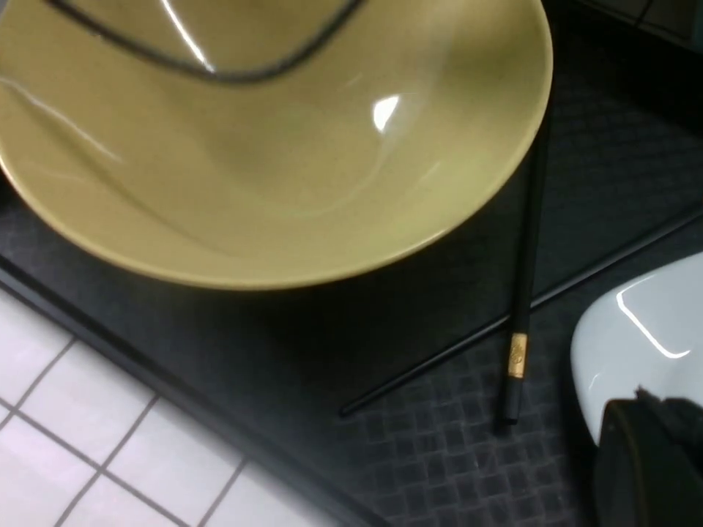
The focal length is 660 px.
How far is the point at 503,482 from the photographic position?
261 mm

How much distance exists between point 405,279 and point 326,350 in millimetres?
50

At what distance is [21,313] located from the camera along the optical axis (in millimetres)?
313

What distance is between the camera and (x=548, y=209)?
323mm

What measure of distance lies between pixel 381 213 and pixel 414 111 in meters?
0.058

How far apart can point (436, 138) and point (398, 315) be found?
0.084 meters

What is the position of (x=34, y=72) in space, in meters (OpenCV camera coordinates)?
(-0.129, -0.078, 0.287)

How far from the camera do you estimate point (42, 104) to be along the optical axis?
0.284 metres

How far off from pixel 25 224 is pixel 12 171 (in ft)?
0.321

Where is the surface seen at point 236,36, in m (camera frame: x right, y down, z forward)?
(-0.059, -0.118, 0.354)

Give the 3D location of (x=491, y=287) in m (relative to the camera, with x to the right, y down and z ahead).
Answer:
(0.065, 0.011, 0.304)

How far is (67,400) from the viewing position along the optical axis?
0.292 m

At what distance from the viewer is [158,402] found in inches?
11.36

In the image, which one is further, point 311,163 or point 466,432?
point 311,163

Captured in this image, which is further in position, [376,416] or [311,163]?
[311,163]

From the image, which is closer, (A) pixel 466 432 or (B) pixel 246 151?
(A) pixel 466 432

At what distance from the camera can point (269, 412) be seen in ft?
0.924

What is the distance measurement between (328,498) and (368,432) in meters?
0.031

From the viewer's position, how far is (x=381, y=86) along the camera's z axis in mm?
343

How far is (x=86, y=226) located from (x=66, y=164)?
41 mm

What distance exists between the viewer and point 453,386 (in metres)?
0.282
